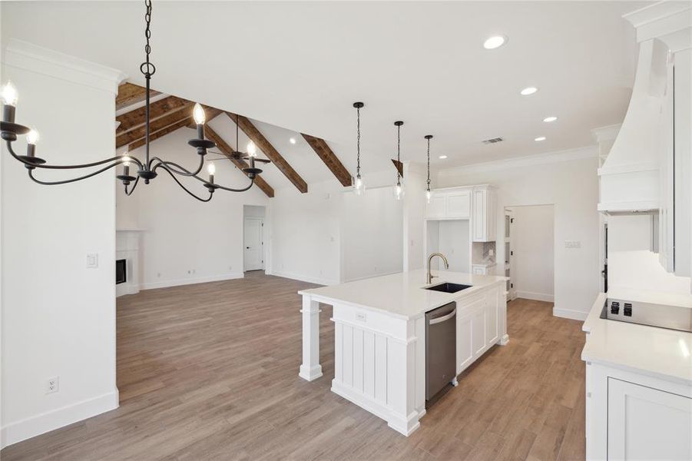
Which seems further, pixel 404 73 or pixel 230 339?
pixel 230 339

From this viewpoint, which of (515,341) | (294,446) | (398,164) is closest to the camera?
(294,446)

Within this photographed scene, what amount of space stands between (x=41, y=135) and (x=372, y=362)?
2.99m

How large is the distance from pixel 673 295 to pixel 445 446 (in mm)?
2372

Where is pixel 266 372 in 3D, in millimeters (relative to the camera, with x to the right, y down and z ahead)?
(-829, 1486, 3221)

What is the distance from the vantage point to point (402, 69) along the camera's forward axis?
253cm

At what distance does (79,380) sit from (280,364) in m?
1.72

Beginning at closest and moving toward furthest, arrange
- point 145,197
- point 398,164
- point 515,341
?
point 515,341 < point 398,164 < point 145,197

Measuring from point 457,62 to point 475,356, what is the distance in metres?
2.83

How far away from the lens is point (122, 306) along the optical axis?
585 cm

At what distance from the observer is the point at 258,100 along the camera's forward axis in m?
3.15

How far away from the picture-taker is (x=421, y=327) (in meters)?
2.43

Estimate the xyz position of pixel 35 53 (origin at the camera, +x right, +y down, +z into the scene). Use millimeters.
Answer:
(-2182, -1245, 2160)

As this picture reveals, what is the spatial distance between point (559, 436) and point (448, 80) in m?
2.93

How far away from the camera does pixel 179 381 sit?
304 centimetres

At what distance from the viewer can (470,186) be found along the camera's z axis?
568cm

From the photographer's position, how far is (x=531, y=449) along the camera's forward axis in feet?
6.85

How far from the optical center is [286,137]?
7148 mm

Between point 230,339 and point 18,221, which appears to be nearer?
point 18,221

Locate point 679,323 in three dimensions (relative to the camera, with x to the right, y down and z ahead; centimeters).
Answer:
(211, 59, 195)

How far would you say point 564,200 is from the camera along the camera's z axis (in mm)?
5219

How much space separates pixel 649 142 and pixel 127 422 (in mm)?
4081

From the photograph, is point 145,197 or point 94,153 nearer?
point 94,153
